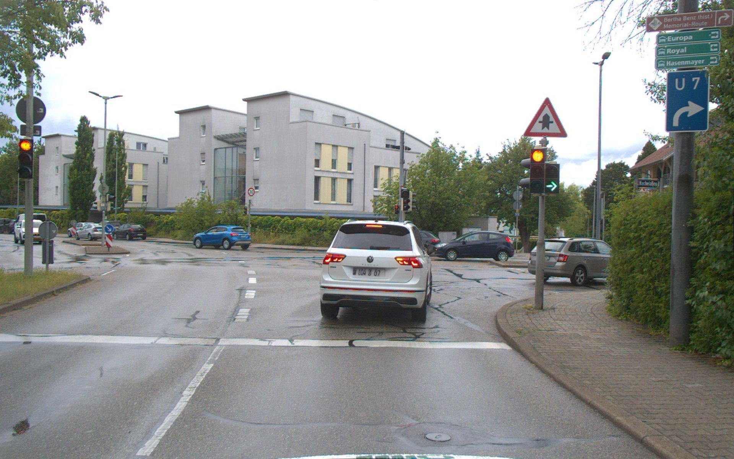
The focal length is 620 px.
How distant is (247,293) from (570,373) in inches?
345

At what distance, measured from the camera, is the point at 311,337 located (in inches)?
353

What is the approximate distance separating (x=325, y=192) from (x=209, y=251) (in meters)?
20.2

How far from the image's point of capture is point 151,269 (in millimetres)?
20284

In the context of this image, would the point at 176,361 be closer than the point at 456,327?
Yes

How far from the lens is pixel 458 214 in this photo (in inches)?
1549

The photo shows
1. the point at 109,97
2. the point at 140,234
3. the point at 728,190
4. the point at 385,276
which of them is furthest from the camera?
the point at 140,234

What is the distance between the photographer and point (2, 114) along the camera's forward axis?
1044cm

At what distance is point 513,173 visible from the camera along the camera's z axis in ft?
201

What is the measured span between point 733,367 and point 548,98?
257 inches

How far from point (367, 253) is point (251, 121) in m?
51.4

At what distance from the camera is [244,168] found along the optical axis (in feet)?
217

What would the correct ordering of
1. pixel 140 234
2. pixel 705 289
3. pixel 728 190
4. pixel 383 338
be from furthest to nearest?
pixel 140 234 > pixel 383 338 > pixel 728 190 > pixel 705 289

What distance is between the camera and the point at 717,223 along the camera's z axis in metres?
7.48

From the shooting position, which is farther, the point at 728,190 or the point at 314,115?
the point at 314,115

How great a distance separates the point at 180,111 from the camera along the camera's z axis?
66.8 metres

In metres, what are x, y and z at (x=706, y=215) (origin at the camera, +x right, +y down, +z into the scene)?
(3.89, -0.12, 7.20)

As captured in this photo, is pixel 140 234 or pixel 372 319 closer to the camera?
pixel 372 319

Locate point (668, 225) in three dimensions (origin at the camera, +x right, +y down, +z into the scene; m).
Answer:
(4.18, 0.00, 8.73)

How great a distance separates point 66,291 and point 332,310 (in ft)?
21.0

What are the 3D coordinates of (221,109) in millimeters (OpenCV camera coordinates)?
(-15703, -11461, 63970)

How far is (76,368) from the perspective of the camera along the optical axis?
21.1ft

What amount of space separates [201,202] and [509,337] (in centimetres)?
4742
